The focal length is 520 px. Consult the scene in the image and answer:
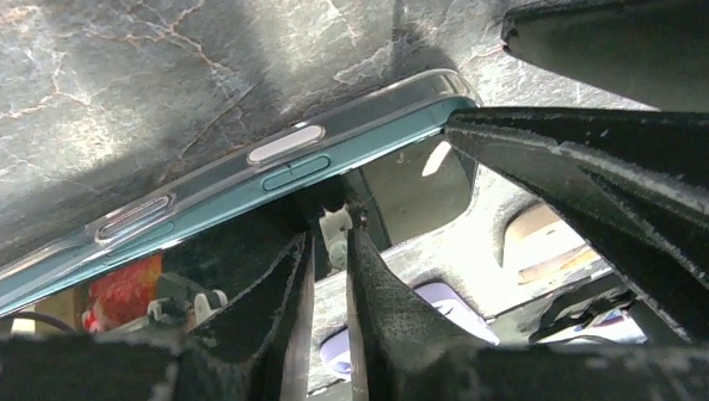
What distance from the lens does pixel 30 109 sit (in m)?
0.10

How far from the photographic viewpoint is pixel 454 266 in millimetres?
255

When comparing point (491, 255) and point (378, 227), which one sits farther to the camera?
point (491, 255)

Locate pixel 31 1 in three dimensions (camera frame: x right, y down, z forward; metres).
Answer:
(-0.055, -0.034, 0.083)

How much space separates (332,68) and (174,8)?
0.04 meters

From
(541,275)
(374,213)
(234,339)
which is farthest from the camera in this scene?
(541,275)

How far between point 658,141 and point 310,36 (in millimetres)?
70

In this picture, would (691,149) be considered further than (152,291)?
No

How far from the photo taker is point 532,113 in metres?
0.10

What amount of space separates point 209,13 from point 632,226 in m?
0.10

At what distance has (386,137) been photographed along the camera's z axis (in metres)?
0.13

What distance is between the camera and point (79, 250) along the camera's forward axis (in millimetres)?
122

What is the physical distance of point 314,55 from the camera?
0.12 meters

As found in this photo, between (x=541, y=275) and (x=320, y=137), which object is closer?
(x=320, y=137)

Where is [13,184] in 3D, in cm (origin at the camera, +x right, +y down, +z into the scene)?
(-7.6, -0.4, 11.1)

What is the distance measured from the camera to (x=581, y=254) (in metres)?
0.29

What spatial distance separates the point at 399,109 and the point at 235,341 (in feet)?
0.25

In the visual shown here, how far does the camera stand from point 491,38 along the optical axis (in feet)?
0.45

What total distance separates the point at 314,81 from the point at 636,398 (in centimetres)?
10.3

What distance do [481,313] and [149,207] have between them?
0.26 m

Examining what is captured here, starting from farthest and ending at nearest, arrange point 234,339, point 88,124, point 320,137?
point 320,137
point 88,124
point 234,339

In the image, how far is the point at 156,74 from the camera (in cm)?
10.4

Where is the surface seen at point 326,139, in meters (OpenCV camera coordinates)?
(-0.007, -0.015, 0.127)
